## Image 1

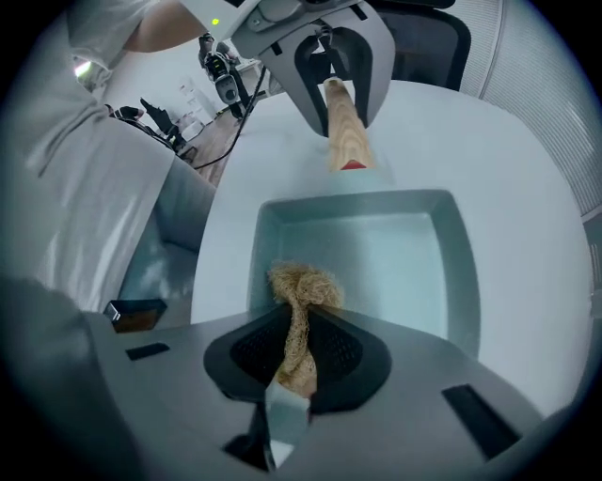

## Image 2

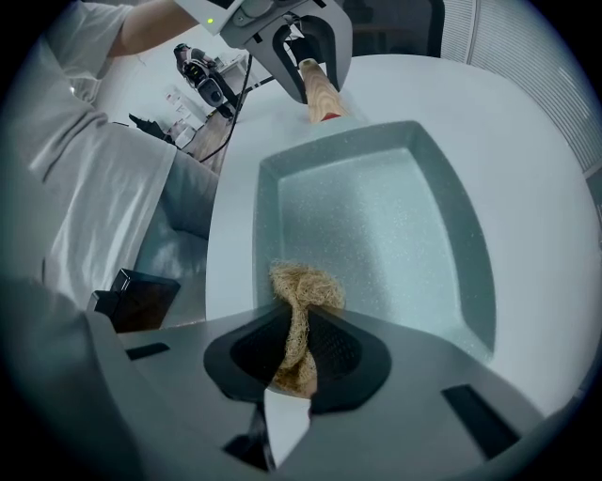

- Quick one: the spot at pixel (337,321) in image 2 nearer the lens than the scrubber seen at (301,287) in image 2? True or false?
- true
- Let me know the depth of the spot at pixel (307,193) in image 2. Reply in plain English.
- Looks like 14.3 centimetres.
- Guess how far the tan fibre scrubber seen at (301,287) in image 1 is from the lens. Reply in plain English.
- 11.4 centimetres, roughly.
